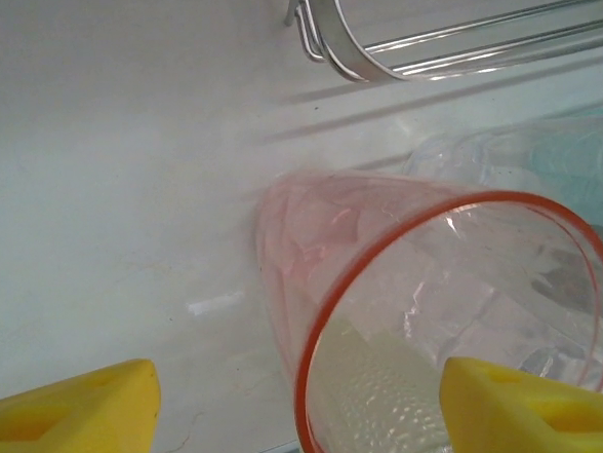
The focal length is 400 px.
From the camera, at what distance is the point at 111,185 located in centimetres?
18.9

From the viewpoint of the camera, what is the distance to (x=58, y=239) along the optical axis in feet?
0.62

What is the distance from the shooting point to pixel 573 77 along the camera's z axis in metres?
0.24

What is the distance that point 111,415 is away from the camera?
72 millimetres

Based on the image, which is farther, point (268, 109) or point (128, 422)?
point (268, 109)

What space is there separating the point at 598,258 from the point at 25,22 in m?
0.22

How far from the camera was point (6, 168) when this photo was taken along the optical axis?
0.18 m

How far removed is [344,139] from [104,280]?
0.14 m

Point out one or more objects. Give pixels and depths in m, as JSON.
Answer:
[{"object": "glossy white worktop", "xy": [97, 188], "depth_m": 0.188}]

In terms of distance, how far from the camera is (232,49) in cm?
18.8

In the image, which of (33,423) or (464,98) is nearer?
(33,423)

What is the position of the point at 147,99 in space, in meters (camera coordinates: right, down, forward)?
(-0.071, -0.059, 0.184)

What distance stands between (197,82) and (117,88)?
36 millimetres

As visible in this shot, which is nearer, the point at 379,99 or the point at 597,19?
the point at 379,99

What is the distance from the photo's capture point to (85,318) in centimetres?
20.2

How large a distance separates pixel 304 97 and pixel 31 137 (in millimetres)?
127

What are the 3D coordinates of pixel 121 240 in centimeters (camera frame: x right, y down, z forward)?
(-8.9, 0.7, 19.7)

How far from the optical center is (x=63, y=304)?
197 millimetres
